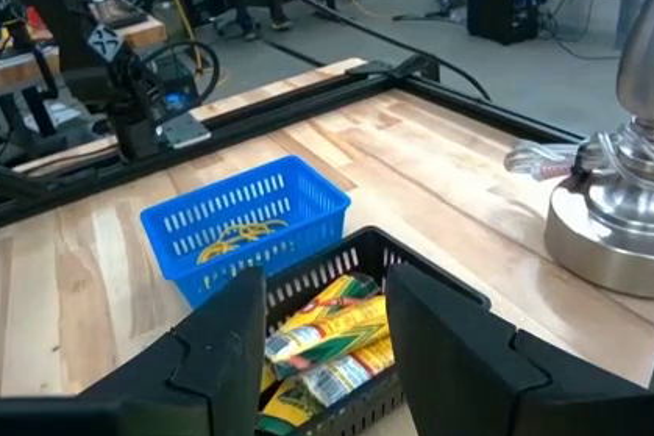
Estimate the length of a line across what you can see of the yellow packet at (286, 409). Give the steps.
True size ≈ 3.2 cm
Endpoints: (264, 431), (306, 391)
Size in pixels = √((306 - 264)² + (431 - 391)²) = 58 px
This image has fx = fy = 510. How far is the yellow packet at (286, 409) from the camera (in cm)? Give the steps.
Distance = focal length × true size / size in pixels = 510 × 3.2 / 58 = 28.1 cm
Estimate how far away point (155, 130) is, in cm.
64.2
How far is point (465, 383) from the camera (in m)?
0.07
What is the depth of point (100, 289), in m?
0.46
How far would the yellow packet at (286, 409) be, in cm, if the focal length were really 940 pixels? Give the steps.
Distance = focal length × true size / size in pixels = 940 × 3.2 / 58 = 51.9 cm
